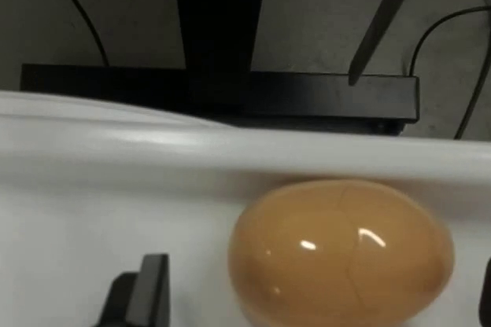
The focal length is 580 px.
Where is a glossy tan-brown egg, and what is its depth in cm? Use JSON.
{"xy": [338, 258], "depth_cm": 16.8}
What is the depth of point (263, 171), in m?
0.187
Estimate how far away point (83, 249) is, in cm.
20.6
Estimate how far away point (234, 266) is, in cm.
17.9
